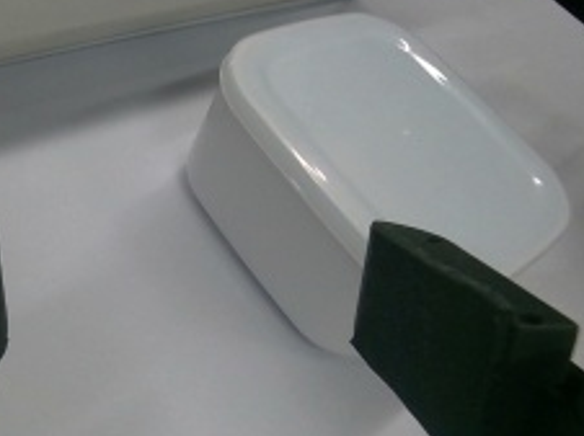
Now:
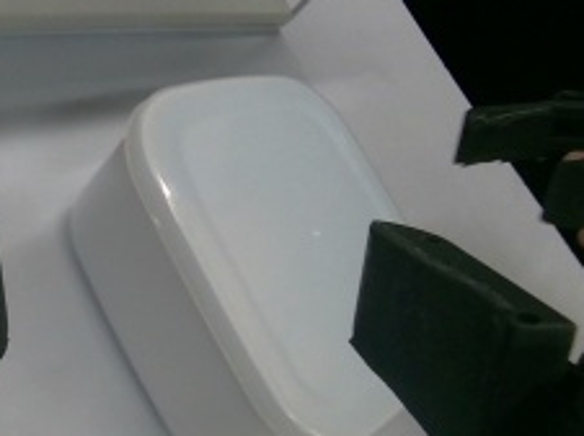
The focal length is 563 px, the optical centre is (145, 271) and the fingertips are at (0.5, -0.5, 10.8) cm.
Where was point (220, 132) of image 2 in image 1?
[303, 63]
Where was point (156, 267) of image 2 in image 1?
[264, 182]
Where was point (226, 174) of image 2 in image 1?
[313, 94]
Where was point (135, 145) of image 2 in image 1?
[229, 83]
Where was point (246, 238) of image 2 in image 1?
[341, 142]
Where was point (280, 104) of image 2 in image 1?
[358, 33]
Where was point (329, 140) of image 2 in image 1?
[411, 57]
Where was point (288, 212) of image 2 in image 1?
[378, 118]
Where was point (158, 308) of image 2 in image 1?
[273, 221]
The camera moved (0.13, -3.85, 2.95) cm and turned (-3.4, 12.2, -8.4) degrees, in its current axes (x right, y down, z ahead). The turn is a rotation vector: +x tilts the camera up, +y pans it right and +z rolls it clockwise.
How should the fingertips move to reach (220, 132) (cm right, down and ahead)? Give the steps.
In image 1: (303, 63)
Lens distortion: small
Corrected for the turn = (303, 63) rotated by (3.4, -12.2, 8.4) degrees = (212, 50)
Parallax in y = 50 − 132 = -82 px
Pixels from centre = 50 − 271 = -221 px
Depth = (focal length × move down − pixels from centre × move ahead) ÷ parallax = (563 × (-3.85) − (-221) × 2.95) ÷ (-82) = (-2167.55 − (-651.95)) ÷ (-82) = -1515.6 ÷ (-82) = 18.5 cm
Right of the camera = (x − centre x) × depth ÷ focal length = (220 − 145) × 18.5 ÷ 563 = 2.5 cm
Down from the camera = (y − centre y) × depth ÷ focal length = (132 − 271) × 18.5 ÷ 563 = -4.6 cm
From the fingertips = (right, down, depth) − fingertips = (2.5, -4.6, 18.5) − (0.5, -0.5, 10.8) = (2.0, -4.1, 7.7) cm
Is that point where the fingertips would close? no
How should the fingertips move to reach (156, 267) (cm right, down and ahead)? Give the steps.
In image 1: (264, 182)
Lens distortion: small
Corrected for the turn = (264, 182) rotated by (3.4, -12.2, 8.4) degrees = (157, 159)
Parallax in y = 159 − 267 = -108 px
Pixels from centre = 159 − 271 = -112 px
Depth = (focal length × move down − pixels from centre × move ahead) ÷ parallax = (563 × (-3.85) − (-112) × 2.95) ÷ (-108) = (-2167.55 − (-330.4)) ÷ (-108) = -1837.15 ÷ (-108) = 17.0 cm
Right of the camera = (x − centre x) × depth ÷ focal length = (156 − 145) × 17.0 ÷ 563 = 0.3 cm
Down from the camera = (y − centre y) × depth ÷ focal length = (267 − 271) × 17.0 ÷ 563 = -0.1 cm
From the fingertips = (right, down, depth) − fingertips = (0.3, -0.1, 17.0) − (0.5, -0.5, 10.8) = (-0.2, 0.4, 6.2) cm
Is that point where the fingertips would close? no
